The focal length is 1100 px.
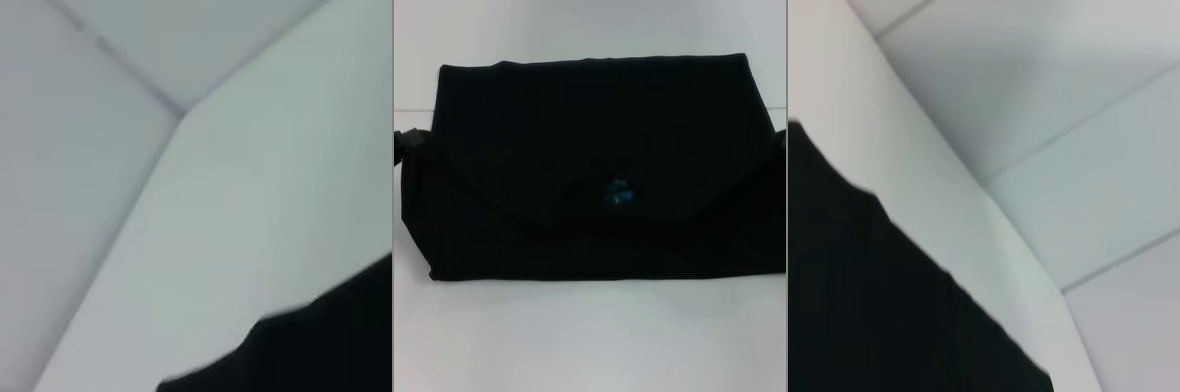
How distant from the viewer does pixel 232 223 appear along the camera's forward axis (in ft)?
2.917

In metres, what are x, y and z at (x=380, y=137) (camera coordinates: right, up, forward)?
(0.127, 0.040, 0.752)

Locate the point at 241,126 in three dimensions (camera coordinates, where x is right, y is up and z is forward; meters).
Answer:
(0.043, 0.066, 1.056)

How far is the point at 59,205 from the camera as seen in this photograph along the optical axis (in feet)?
3.678

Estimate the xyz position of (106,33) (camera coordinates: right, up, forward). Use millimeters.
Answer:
(-98, 179, 1216)

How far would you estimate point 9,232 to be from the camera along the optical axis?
3.530 feet

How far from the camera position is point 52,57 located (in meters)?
1.186

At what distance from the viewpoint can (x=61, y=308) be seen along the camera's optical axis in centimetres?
107.9

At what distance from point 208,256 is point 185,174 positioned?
0.767 feet

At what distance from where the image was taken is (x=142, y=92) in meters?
1.247

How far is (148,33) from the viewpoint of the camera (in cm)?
119.5

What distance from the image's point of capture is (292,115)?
951mm

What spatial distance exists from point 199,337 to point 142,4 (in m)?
0.495

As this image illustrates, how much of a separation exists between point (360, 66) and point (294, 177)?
120 mm

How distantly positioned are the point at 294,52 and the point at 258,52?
0.096 m

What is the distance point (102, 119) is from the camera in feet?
3.925

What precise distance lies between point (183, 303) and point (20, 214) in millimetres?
292

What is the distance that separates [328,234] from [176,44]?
20.64 inches
